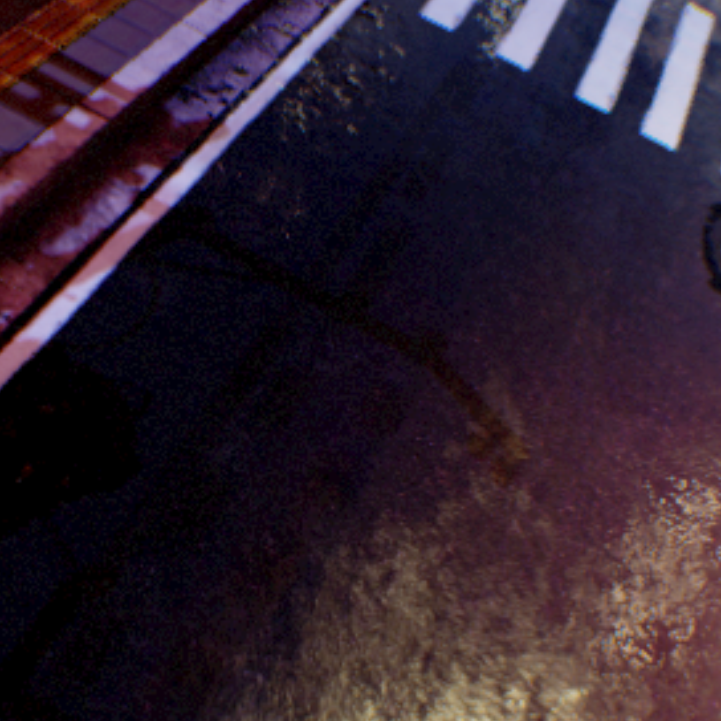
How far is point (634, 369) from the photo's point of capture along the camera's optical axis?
237 inches

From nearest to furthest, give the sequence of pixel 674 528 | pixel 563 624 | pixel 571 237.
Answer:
1. pixel 563 624
2. pixel 674 528
3. pixel 571 237

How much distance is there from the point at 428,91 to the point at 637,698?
16.6 ft

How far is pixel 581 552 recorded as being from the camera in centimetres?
480

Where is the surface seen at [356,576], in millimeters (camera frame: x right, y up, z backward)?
(-30, -1093, -4148)

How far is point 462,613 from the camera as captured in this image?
13.9 feet

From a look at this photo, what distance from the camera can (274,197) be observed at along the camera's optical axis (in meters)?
5.87

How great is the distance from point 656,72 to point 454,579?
21.4ft

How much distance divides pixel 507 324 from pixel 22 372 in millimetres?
3154

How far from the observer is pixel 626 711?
13.8 ft

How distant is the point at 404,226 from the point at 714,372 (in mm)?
2378

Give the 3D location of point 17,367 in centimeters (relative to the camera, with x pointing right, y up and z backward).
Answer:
(-178, -4, -423)

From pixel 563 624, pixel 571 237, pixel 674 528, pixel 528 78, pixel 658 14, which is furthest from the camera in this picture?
pixel 658 14

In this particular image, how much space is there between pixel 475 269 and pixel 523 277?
37 cm

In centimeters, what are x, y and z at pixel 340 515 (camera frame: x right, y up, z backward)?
(-12, -83, -436)

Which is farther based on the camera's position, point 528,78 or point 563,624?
point 528,78

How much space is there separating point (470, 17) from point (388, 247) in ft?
11.8

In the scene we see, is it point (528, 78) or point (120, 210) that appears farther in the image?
point (528, 78)

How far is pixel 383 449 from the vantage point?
476cm

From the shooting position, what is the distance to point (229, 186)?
578cm

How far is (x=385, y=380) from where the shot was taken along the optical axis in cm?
513

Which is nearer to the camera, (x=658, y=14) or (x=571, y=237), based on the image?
(x=571, y=237)

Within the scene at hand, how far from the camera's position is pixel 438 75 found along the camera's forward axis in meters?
7.69
